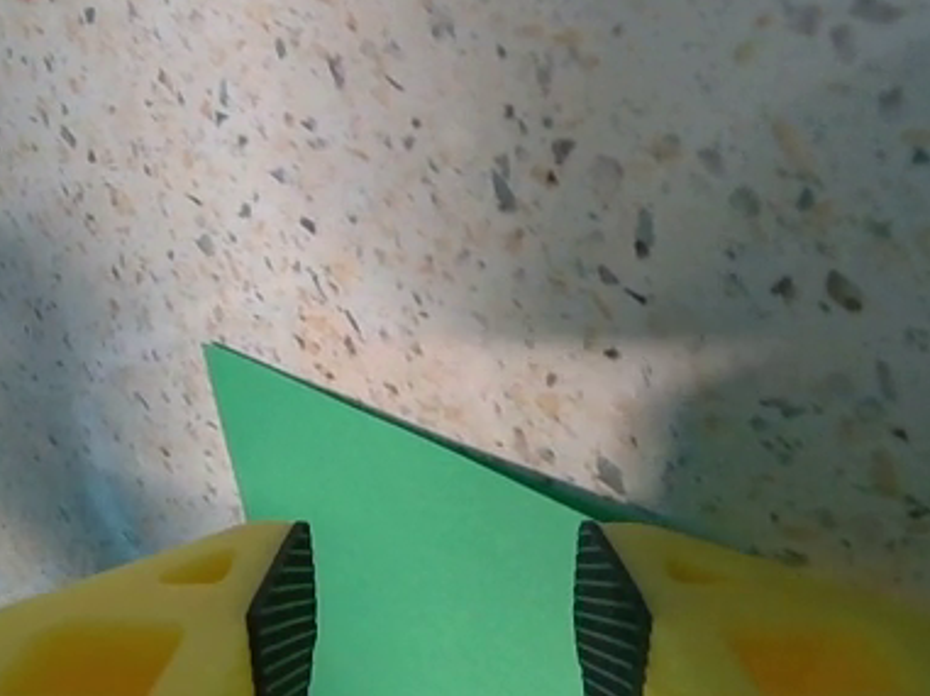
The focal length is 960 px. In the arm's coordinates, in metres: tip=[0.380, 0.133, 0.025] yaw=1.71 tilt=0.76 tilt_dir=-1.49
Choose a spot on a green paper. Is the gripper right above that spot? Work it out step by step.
Green paper: at (445, 667)
Where the gripper would land: (557, 477)
Offset right in the picture ≈ -0.016 m
Offset up in the picture ≈ -0.041 m
Picture right, in the arm's axes = (cos(yaw), sin(yaw)) = (cos(1.71), sin(1.71)) = (-0.139, 0.990)
Picture up, in the arm's axes = (-sin(yaw), cos(yaw)) = (-0.990, -0.139)
Move = offset right × picture right + offset up × picture up = -0.016 × (-0.139, 0.990) + (-0.041) × (-0.990, -0.139) = (0.043, -0.010) m
Goal = tip + move = (0.380, 0.133) + (0.043, -0.010) = (0.423, 0.123) m
Length of the move = √(0.043² + (-0.010)²) = 0.044 m
Lined up (within 0.02 m)? 0.044 ≥ 0.02, so no
